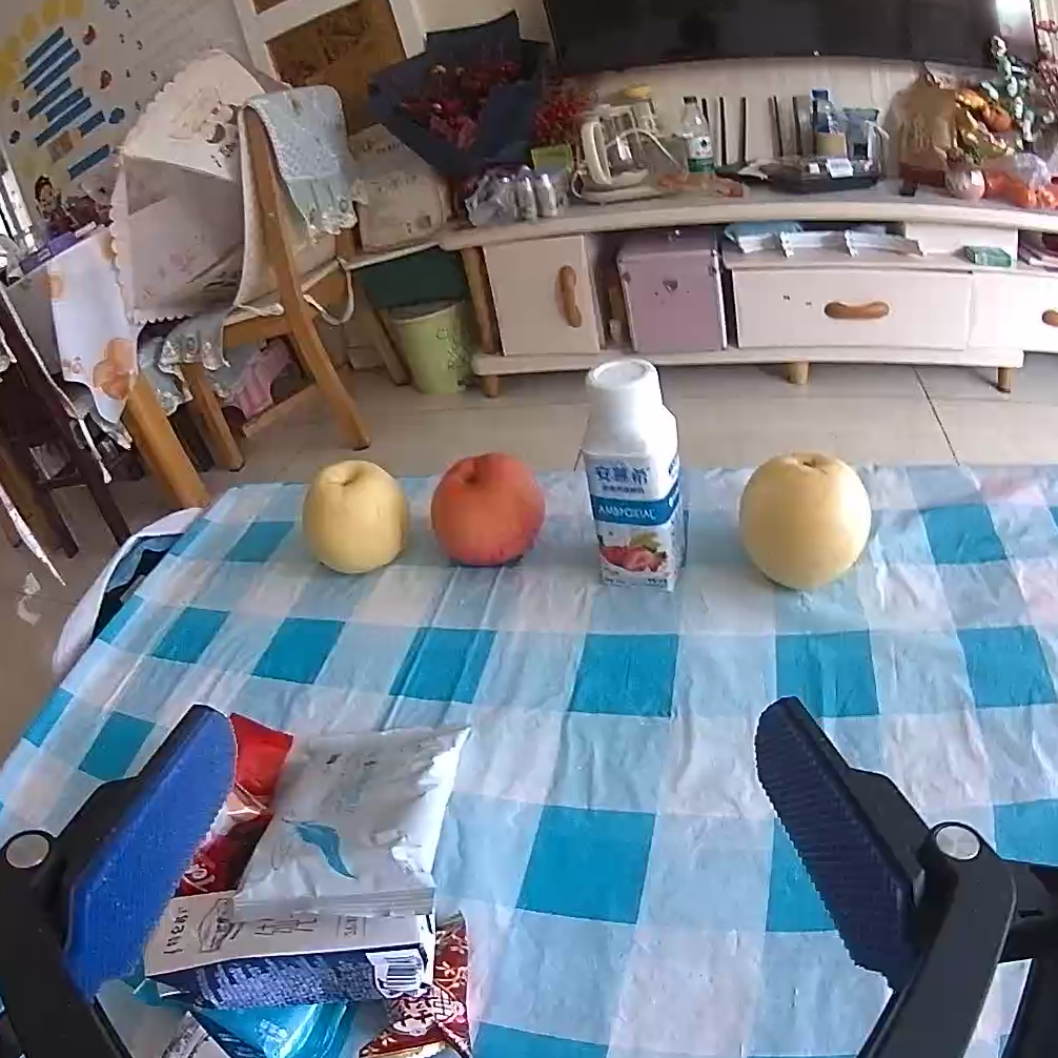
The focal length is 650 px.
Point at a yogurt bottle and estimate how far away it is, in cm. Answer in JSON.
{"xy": [633, 475], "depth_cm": 34.5}
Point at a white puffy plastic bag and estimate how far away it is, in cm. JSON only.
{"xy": [352, 832], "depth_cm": 25.0}
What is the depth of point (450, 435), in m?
1.56
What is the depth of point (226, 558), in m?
0.54
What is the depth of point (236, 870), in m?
0.28
